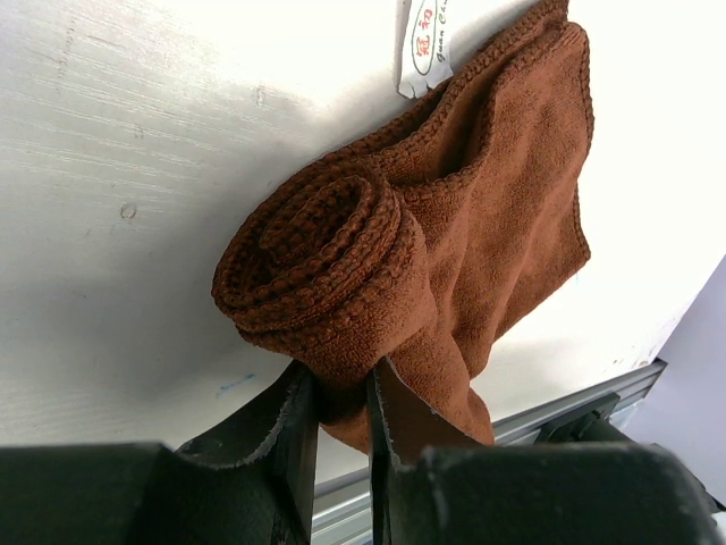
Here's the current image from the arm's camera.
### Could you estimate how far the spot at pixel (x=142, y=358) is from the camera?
Roughly 0.137 meters

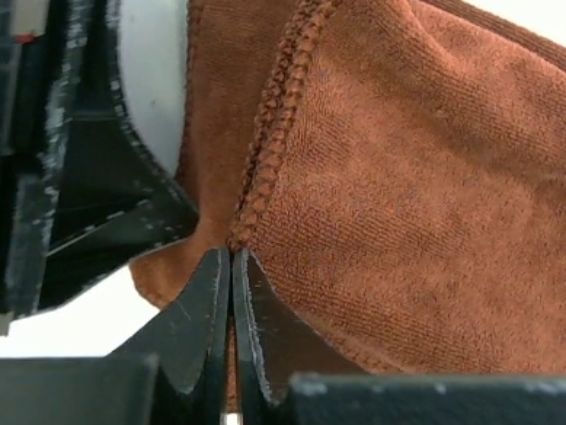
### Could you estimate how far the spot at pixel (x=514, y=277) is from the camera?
Roughly 0.219 meters

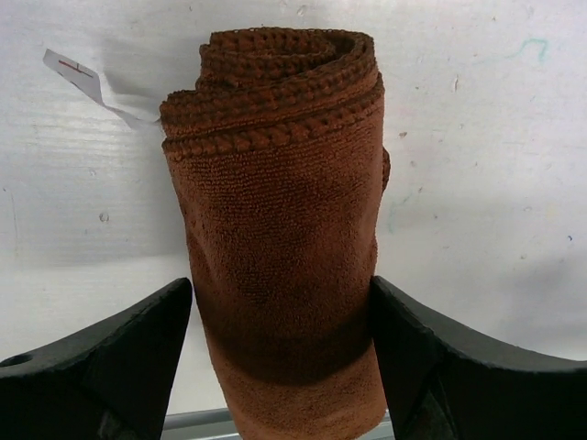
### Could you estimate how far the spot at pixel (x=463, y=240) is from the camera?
Roughly 0.199 meters

